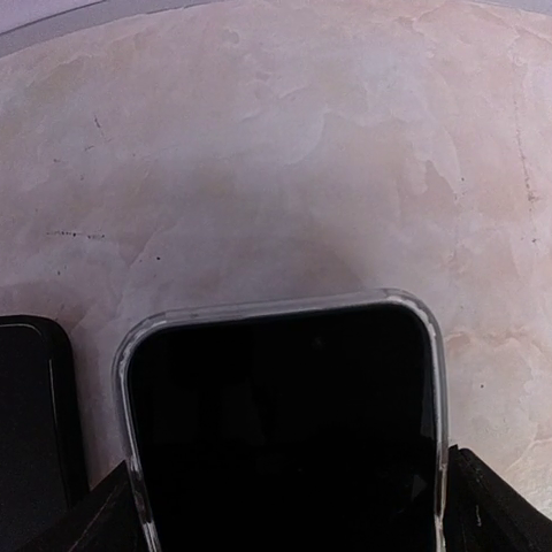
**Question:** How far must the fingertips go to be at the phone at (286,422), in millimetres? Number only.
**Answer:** 21

